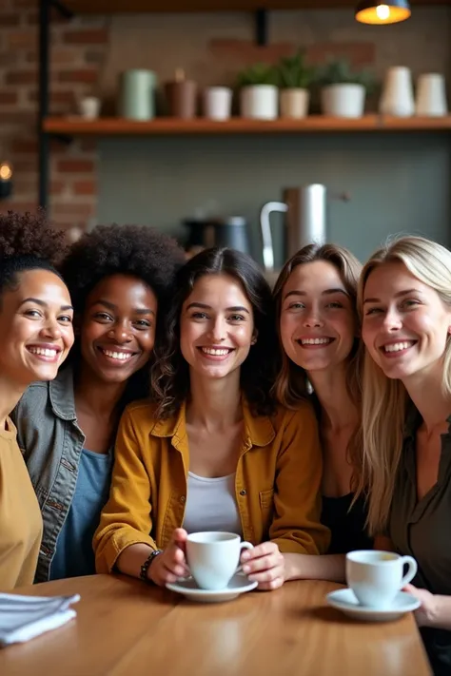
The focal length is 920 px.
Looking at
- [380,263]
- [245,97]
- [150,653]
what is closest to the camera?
[150,653]

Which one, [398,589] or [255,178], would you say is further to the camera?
[255,178]

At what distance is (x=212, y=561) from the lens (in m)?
1.42

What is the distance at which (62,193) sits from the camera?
14.1 ft

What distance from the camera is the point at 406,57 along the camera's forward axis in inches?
162

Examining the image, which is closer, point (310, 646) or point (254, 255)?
point (310, 646)

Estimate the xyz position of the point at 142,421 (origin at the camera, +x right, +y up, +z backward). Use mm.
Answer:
(-175, -176, -1940)

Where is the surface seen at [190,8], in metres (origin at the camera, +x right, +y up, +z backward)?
(-0.16, 1.49, -4.15)

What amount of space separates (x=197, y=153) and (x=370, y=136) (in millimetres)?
792

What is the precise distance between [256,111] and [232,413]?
223 centimetres

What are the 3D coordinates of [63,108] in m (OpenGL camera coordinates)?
(-0.76, 1.07, -4.31)

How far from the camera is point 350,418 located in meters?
2.00

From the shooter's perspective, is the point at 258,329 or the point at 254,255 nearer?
the point at 258,329

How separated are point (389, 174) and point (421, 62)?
1.68 ft

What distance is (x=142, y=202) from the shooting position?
428cm

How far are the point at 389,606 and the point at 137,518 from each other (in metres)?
0.63

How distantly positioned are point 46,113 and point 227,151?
2.76 feet

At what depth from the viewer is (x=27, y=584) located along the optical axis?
1790 millimetres

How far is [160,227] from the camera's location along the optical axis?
13.9 feet

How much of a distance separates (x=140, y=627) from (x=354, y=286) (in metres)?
0.93

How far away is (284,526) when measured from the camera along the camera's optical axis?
1.83 m

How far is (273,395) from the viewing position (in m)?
2.00

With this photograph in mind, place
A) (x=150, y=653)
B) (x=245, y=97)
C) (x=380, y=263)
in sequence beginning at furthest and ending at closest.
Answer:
(x=245, y=97) > (x=380, y=263) > (x=150, y=653)
